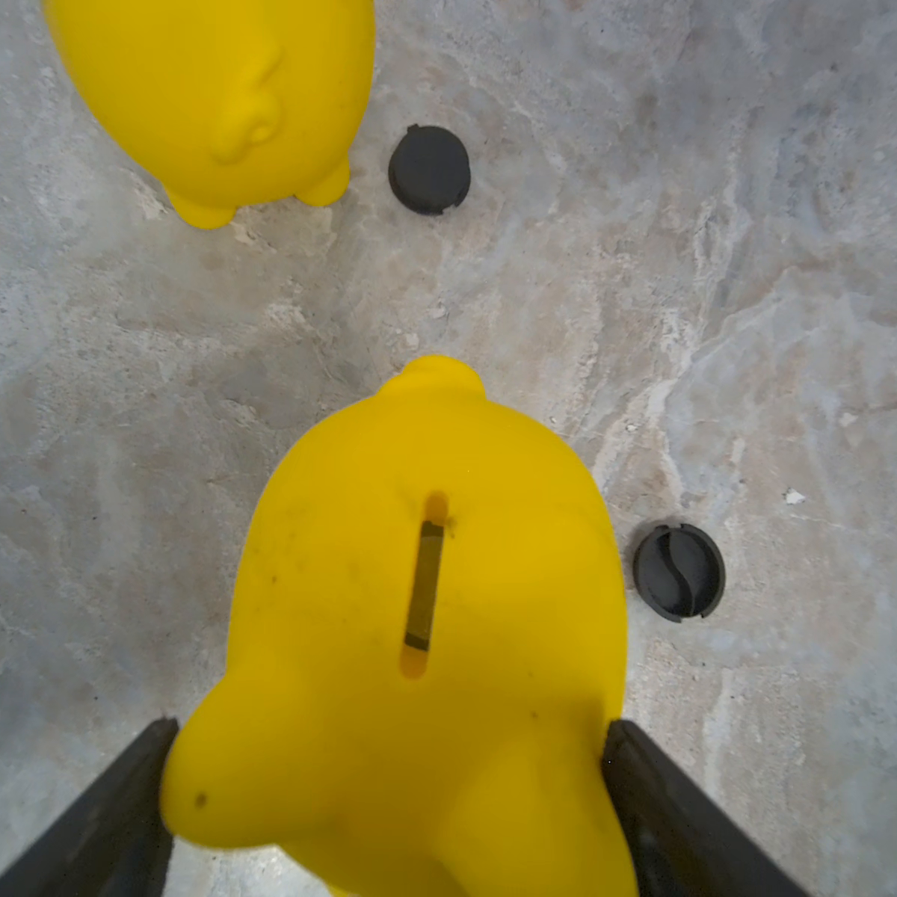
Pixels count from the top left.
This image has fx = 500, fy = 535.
how far left-right is the piggy bank at (225, 88) relative to the hand
[centimetres] Use a full sentence.
Answer: To be in line with the piggy bank at (225, 88), the fingertips should slide 4 centimetres to the left.
Still short of the piggy bank at (225, 88) after the jaws advance 5 centimetres straight ahead? (yes/no)
Answer: yes
Relative to the claw's center line in the wrist camera, how far up or down is the piggy bank at (225, 88)? [centimetres] Use a full sentence.
Answer: On the wrist cam picture, the piggy bank at (225, 88) is away from where the fingers aim, vertically, by 11 centimetres up.
